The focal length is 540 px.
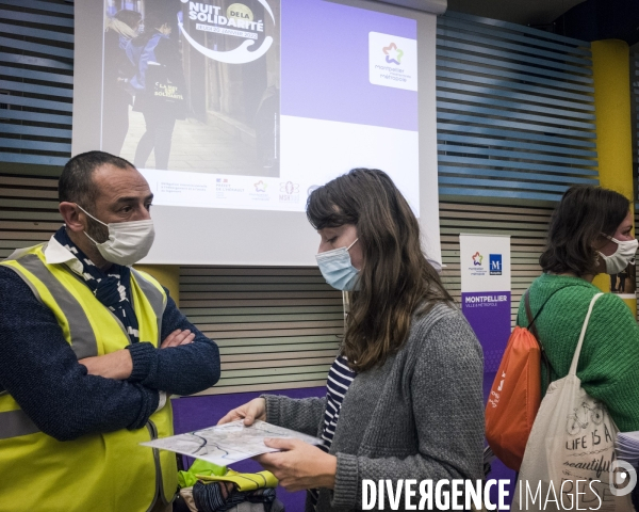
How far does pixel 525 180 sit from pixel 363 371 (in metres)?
5.04

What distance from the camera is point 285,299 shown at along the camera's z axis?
486cm

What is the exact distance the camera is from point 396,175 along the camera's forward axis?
4453 mm

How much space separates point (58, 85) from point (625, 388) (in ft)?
13.3

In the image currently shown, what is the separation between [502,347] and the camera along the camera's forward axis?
5.07m

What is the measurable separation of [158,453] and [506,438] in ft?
3.80

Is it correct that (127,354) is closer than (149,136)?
Yes

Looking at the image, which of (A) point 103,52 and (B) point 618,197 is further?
(A) point 103,52

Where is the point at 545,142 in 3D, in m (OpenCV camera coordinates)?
(2.47, -1.24, 5.86)

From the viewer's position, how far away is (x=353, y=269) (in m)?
1.46

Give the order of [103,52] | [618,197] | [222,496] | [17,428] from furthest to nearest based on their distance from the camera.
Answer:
[103,52], [222,496], [618,197], [17,428]

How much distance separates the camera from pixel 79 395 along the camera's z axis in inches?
57.8

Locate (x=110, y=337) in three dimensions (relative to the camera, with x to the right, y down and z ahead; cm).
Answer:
(-64, 25, 164)

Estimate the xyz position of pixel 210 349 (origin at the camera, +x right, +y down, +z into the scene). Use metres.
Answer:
(-0.39, 0.33, 1.92)

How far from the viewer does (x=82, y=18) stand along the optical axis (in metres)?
3.53

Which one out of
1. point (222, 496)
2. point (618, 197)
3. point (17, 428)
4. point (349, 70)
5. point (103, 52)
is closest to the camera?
point (17, 428)

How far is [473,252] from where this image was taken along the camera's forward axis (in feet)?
16.2

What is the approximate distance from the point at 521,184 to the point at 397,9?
2236 mm

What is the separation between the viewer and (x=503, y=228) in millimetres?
5973

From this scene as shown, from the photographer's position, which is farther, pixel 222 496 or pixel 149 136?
pixel 149 136

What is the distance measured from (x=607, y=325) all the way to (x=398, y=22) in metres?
3.66

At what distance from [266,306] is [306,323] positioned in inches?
16.9

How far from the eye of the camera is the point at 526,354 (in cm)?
183
